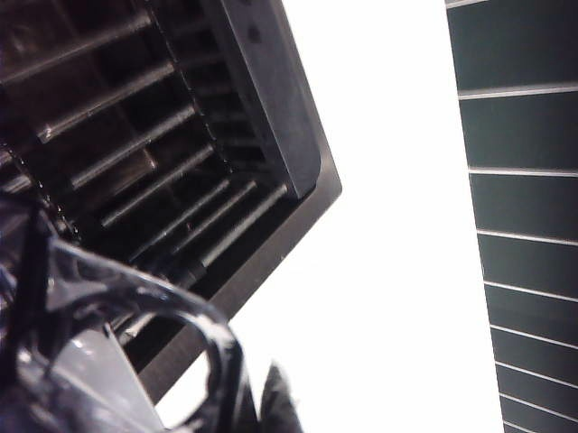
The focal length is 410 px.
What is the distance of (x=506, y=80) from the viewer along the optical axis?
33.1 cm

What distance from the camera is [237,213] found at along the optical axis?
0.935 ft

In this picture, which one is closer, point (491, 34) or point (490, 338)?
point (491, 34)

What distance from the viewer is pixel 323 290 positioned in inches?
13.50

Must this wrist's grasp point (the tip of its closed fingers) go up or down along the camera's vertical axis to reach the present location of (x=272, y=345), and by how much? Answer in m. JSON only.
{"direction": "down", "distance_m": 0.058}

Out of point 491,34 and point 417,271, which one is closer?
point 491,34

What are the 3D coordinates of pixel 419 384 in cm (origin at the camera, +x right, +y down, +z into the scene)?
(15.8, 21.4, 52.1)

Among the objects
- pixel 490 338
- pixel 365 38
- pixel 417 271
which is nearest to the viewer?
pixel 365 38

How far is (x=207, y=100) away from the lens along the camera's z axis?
0.945 ft

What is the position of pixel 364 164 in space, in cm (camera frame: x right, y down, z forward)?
(6.3, -4.6, 36.9)

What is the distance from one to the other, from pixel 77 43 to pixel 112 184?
0.087 meters

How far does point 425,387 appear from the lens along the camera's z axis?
539 mm

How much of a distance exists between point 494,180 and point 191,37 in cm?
29.9

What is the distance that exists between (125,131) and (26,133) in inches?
2.37

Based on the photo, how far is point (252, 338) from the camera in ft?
0.933

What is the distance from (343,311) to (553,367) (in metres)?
0.316

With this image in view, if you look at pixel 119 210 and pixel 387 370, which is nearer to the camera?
pixel 119 210

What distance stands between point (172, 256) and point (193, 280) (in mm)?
28

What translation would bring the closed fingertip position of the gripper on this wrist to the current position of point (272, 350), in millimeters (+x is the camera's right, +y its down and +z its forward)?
(-7, 62, 205)

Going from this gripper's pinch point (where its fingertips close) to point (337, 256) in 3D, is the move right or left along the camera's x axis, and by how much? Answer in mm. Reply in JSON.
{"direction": "right", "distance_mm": 46}

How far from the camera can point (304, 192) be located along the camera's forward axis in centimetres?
29.7

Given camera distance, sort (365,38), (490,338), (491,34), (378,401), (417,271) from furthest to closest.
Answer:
1. (490,338)
2. (417,271)
3. (378,401)
4. (365,38)
5. (491,34)

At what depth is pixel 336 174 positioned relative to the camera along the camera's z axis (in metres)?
0.329

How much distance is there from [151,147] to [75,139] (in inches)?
2.01

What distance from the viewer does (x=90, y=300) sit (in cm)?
13.1

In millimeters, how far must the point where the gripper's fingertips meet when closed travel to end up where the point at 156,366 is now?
149

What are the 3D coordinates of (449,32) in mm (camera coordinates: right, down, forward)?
(125, -148, 333)
